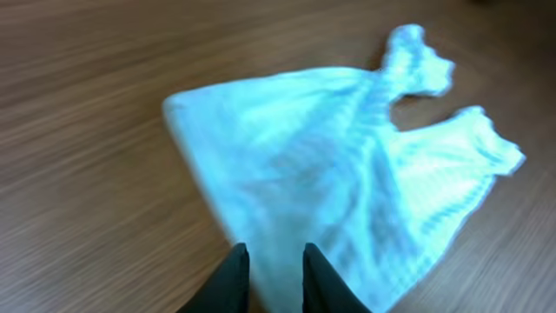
Right now, the striped cloth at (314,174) is 0.121 meters from the gripper tips.
